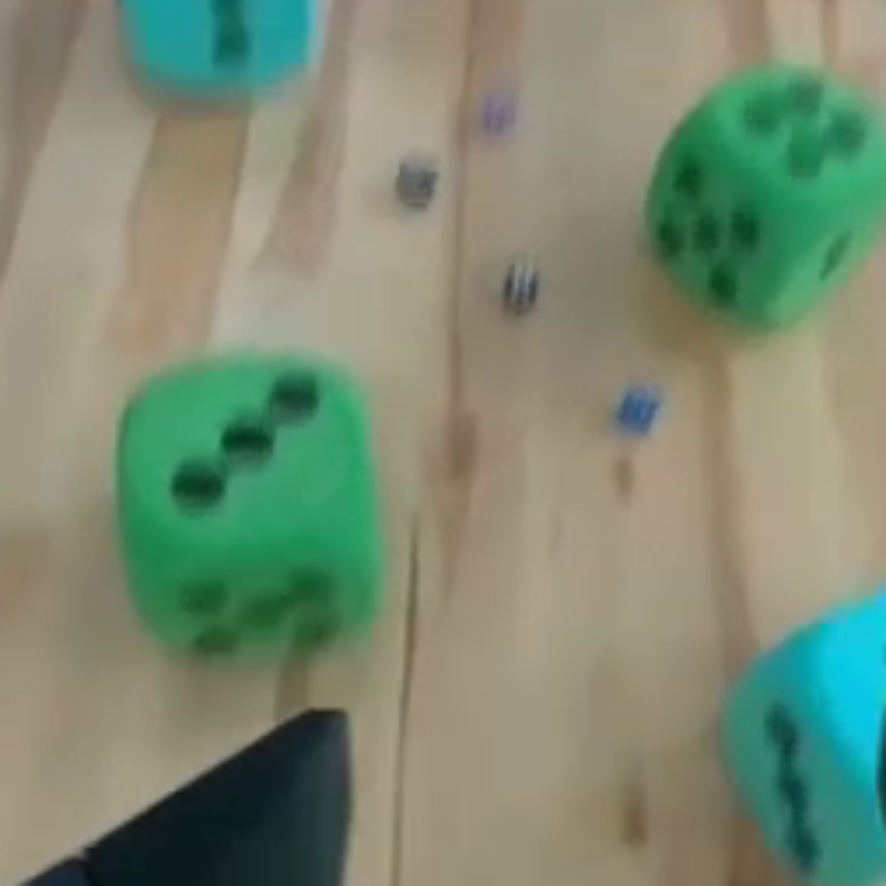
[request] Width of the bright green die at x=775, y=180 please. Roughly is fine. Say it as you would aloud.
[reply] ten centimetres
